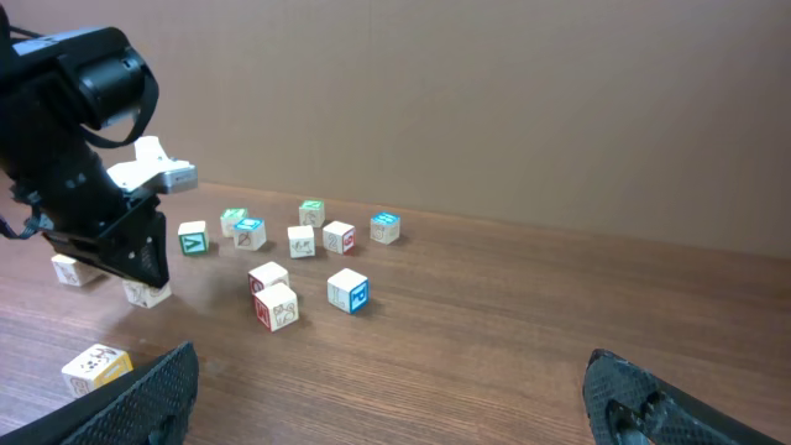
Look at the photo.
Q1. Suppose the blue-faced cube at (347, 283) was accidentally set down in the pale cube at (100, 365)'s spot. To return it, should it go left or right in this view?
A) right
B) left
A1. A)

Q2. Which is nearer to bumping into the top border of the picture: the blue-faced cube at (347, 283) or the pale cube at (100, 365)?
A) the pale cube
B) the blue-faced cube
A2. B)

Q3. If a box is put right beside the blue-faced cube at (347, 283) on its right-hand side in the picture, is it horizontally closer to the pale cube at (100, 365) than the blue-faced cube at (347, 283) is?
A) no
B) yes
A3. A)

